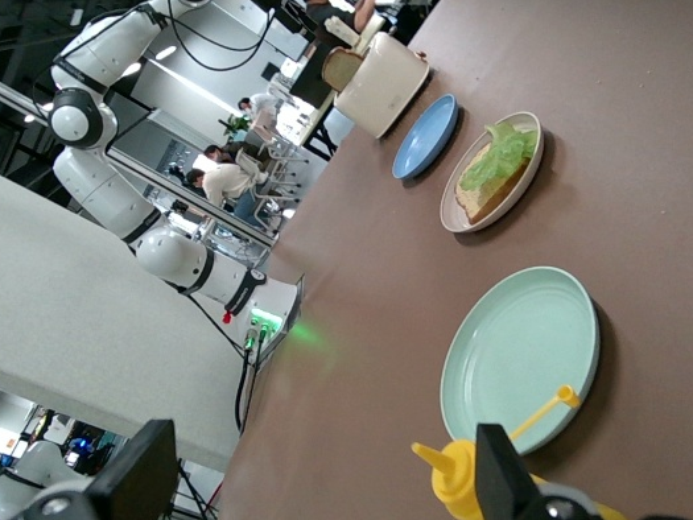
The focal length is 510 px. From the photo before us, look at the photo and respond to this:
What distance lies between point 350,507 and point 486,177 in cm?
45.1

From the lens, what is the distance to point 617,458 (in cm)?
37.4

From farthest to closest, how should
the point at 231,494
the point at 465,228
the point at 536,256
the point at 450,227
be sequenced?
1. the point at 231,494
2. the point at 450,227
3. the point at 465,228
4. the point at 536,256

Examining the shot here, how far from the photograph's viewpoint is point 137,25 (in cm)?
108.7

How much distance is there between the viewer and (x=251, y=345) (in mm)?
1271

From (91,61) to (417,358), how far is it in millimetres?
927

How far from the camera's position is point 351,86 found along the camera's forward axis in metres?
1.286

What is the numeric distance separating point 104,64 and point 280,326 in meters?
0.700

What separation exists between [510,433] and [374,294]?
1.534 feet

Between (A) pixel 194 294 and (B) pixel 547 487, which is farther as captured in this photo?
(A) pixel 194 294

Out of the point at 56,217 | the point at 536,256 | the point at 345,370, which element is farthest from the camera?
the point at 56,217

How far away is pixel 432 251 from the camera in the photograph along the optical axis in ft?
2.631

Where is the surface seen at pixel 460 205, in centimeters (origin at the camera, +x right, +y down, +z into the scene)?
(16.9, -8.2, 75.4)

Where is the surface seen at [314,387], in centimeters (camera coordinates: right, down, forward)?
(-5.7, 23.0, 93.0)

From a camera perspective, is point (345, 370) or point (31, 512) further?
point (345, 370)

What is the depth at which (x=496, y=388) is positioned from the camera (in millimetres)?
513

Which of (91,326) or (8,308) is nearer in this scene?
(8,308)

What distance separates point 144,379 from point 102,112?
2.134 ft

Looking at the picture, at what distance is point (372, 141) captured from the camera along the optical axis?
1453 mm

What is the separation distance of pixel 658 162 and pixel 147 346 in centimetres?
129.4

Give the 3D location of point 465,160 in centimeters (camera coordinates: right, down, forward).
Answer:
(18.9, -15.9, 80.4)

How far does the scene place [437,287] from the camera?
28.77 inches

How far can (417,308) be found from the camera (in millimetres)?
750
